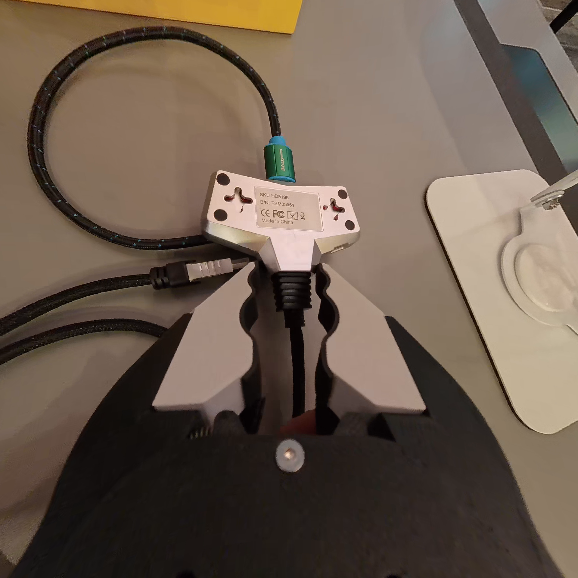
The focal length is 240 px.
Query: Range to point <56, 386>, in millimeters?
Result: 129 millimeters.
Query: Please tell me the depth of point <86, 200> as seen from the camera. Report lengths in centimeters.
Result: 15.7 centimeters.
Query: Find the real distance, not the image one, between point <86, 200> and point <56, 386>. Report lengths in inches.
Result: 4.4 inches.
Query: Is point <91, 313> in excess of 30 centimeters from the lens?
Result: No.
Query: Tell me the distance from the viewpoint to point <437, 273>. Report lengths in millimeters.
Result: 205 millimeters.
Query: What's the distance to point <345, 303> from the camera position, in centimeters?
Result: 9.9 centimeters.
